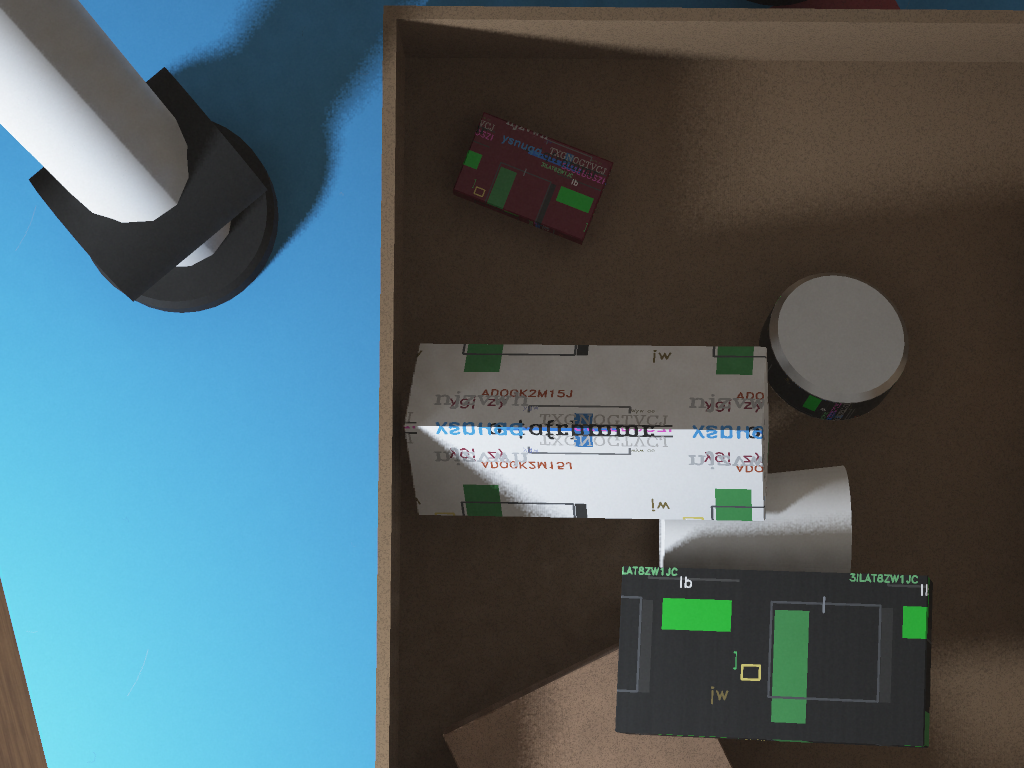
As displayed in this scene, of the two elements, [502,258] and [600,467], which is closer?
[600,467]

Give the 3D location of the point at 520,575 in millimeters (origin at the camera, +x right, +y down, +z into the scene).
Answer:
(5, 116, 1549)

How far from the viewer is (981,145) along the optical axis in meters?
1.565

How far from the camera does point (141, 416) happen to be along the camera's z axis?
1558 millimetres

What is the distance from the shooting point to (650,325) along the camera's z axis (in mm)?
1558

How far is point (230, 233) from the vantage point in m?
1.530

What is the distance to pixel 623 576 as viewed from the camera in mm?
1455

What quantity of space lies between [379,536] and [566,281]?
222 millimetres

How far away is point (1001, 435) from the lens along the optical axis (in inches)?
61.19

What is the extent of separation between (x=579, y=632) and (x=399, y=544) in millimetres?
121

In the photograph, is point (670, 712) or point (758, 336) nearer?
point (670, 712)

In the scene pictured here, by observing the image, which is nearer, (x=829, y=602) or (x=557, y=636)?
(x=829, y=602)

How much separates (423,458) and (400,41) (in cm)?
24.7

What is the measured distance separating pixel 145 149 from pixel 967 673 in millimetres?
595

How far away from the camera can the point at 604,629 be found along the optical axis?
1.547 m

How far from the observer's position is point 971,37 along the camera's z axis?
4.897 feet

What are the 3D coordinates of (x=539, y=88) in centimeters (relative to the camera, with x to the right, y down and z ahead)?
(1.7, -18.1, 156.7)
